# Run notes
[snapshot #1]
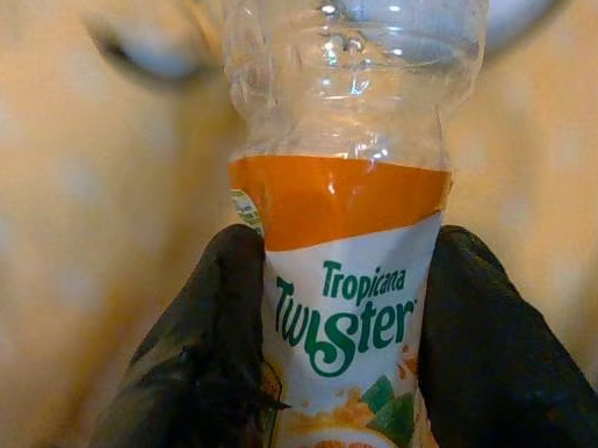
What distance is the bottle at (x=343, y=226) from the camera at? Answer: 7.3 centimetres
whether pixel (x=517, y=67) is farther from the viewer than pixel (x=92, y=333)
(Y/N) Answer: Y
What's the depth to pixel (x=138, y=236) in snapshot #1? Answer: 13.9 centimetres
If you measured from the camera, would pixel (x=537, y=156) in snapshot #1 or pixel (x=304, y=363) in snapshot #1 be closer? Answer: pixel (x=304, y=363) in snapshot #1
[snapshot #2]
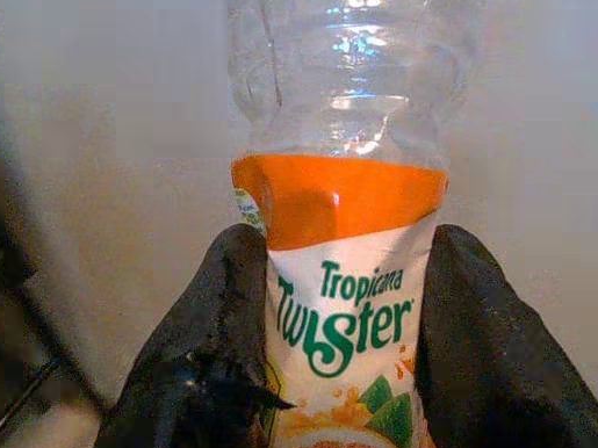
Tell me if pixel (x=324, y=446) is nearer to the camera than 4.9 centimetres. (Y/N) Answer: N
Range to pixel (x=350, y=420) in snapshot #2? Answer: 7.1 centimetres
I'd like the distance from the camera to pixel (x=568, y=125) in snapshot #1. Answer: 15.6 centimetres
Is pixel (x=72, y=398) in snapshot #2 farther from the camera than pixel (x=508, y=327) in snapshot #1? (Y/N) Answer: Y
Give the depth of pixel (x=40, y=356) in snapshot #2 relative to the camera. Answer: 84.5 centimetres
